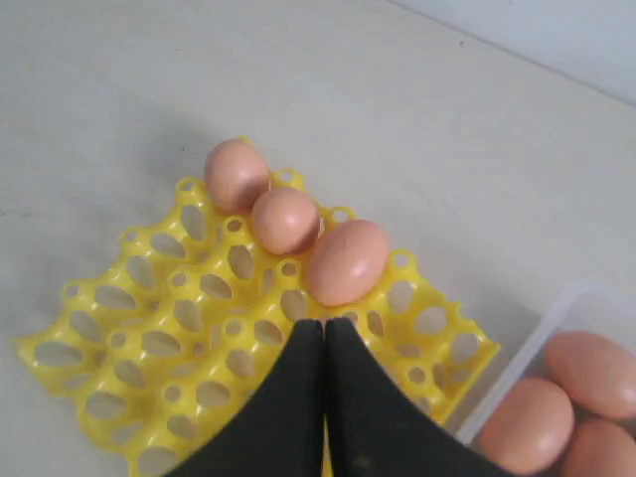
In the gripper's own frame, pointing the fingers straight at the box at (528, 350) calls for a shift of 120 mm to the right and 94 mm down.
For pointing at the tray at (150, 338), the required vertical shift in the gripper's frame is down.
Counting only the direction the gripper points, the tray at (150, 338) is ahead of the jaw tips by 161 mm.
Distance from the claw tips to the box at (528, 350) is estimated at 203 mm.
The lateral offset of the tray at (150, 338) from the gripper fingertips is 103 mm to the left.
